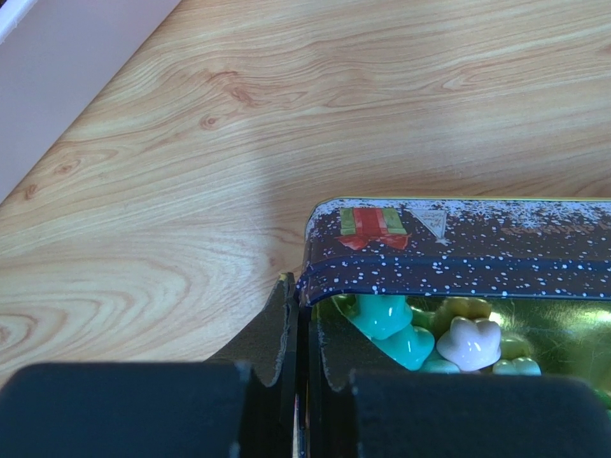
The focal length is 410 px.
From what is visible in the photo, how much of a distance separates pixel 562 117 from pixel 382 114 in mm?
84

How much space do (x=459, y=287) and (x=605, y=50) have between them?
0.166 m

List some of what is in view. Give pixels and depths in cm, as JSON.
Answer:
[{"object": "tin", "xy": [506, 250], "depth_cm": 10.2}]

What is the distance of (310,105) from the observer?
0.194 meters

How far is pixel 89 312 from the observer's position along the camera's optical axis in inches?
8.39

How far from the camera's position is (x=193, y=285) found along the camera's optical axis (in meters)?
0.209

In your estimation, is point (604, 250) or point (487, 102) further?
point (487, 102)

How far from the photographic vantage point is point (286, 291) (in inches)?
4.76

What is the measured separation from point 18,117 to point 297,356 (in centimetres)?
14.1

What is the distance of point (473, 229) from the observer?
0.111 metres

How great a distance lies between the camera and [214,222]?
0.204 m

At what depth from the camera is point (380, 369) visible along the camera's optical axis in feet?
0.243

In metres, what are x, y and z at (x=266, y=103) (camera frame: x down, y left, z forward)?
(-0.059, 0.018, 0.195)

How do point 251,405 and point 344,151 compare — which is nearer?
point 251,405

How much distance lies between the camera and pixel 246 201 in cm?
20.2

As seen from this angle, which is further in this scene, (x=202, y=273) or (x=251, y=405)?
(x=202, y=273)

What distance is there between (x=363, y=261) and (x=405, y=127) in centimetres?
11.4

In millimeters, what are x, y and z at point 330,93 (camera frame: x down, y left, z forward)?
(-63, -11, 193)
